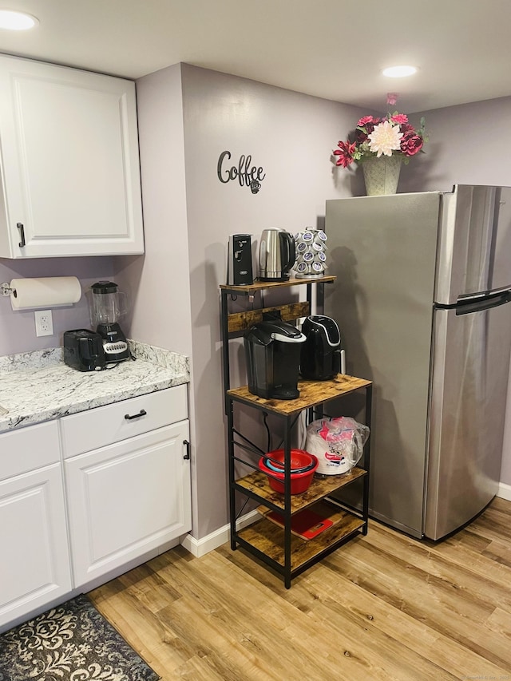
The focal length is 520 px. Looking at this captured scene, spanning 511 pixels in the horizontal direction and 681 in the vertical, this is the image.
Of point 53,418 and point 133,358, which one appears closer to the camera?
point 53,418

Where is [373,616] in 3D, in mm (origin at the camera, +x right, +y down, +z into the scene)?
(470, 1103, 2080)

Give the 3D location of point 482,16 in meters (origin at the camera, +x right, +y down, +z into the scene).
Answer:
(0.73, -1.04, 1.67)

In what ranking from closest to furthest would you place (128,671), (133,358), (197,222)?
(128,671)
(197,222)
(133,358)

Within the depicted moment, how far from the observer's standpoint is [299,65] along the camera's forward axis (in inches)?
83.4

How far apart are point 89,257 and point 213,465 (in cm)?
119

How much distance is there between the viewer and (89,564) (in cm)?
211

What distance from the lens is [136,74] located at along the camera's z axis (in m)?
2.24

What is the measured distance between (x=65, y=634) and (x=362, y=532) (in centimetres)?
143

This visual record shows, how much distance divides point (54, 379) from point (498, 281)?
2.15 meters

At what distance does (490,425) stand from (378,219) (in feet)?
4.10

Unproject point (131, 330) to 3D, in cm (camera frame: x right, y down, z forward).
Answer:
(-64, -5, 267)

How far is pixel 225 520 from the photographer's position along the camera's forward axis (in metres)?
2.57

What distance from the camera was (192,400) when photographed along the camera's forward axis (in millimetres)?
2359

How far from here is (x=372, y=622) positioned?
6.73 feet

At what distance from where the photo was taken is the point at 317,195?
108 inches

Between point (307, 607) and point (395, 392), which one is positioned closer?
point (307, 607)

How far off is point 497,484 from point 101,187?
2.64 m

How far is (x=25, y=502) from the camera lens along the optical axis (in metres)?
1.89

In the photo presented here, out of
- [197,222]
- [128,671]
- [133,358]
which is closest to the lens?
[128,671]

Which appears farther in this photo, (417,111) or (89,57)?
(417,111)

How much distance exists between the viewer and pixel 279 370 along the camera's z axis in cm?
222

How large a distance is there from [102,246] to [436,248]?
147 centimetres
